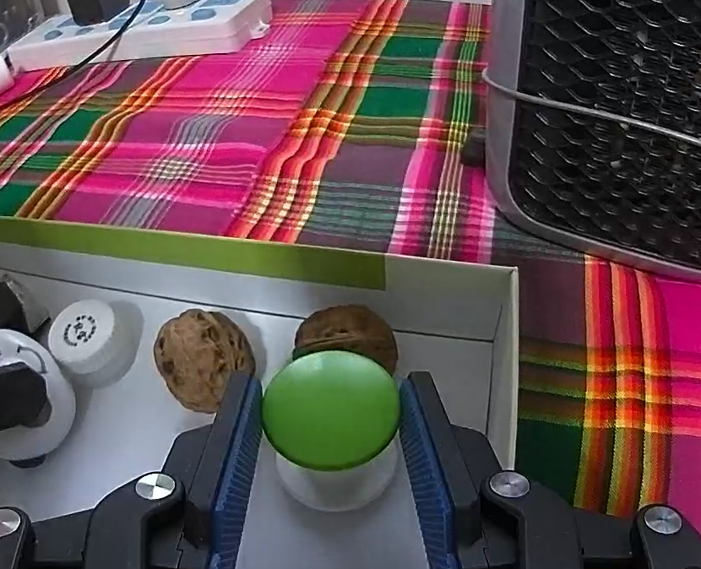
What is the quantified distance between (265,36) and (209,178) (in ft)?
0.589

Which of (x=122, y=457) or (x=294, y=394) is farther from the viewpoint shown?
(x=122, y=457)

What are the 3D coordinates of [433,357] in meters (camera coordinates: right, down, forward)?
(0.026, 0.023, 0.162)

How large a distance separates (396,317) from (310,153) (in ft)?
0.368

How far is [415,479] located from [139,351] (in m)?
0.114

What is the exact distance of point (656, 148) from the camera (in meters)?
0.137

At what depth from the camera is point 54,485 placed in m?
0.139

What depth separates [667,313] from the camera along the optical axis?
0.164 m

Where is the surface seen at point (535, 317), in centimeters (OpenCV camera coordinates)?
(6.3, 1.2, 17.1)

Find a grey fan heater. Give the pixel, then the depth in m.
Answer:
(659,96), 0.126 m

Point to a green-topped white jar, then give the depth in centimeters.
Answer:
(331,434), 11.7 centimeters

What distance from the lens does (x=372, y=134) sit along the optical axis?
0.250m

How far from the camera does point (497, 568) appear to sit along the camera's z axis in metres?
0.069

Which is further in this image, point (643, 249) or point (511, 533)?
point (643, 249)

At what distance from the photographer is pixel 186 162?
247 millimetres

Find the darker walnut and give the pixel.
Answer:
[346,337]

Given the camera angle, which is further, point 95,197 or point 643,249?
point 95,197

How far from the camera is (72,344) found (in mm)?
154

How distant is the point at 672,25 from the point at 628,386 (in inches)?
4.31

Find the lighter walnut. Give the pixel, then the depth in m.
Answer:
[204, 358], 0.140 m

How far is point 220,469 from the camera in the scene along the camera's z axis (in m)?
0.085
